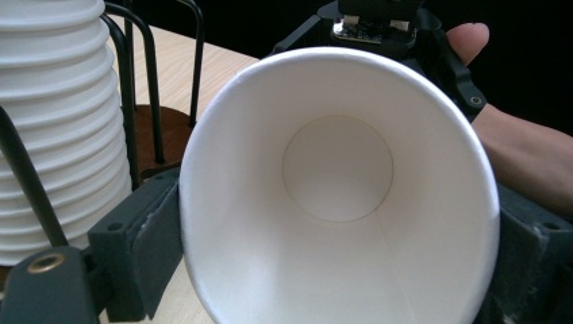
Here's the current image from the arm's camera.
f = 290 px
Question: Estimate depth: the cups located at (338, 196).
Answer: About 111 mm.

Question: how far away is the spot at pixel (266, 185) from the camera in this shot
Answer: About 103 mm.

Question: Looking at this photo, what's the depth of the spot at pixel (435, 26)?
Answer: About 172 mm.

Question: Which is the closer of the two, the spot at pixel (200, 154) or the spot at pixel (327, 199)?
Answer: The spot at pixel (200, 154).

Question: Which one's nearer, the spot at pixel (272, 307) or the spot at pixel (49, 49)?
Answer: The spot at pixel (272, 307).

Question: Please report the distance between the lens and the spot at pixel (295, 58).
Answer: About 62 mm.

